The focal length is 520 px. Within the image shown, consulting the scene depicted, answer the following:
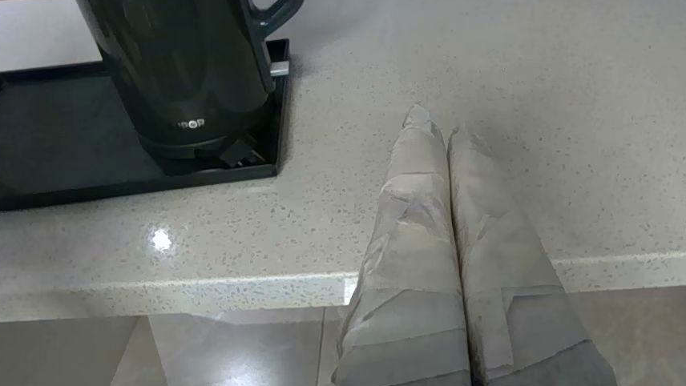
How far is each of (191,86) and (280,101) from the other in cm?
9.5

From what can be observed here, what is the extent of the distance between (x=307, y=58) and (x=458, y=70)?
0.577ft

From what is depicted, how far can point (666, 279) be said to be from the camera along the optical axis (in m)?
0.36

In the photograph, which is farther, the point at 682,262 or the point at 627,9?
the point at 627,9

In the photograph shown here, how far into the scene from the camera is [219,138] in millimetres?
482

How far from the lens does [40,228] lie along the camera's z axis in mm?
448

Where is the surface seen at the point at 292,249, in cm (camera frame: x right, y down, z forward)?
(-3.6, 4.2, 39.3)

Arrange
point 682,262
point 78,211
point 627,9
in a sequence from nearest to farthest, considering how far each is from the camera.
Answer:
point 682,262, point 78,211, point 627,9

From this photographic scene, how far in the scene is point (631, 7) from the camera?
0.61 meters

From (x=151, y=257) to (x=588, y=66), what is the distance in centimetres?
46.6

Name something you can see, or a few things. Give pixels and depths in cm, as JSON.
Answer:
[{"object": "kettle", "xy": [165, 18], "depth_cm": 41.2}]

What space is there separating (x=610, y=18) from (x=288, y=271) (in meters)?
0.51

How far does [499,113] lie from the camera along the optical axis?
492mm

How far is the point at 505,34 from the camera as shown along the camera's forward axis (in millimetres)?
604

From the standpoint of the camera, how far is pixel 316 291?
38.0 cm

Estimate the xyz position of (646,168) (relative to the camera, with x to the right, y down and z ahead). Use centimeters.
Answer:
(25.7, -2.0, 41.0)

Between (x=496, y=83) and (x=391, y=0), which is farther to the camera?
(x=391, y=0)

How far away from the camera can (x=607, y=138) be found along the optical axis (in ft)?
1.45
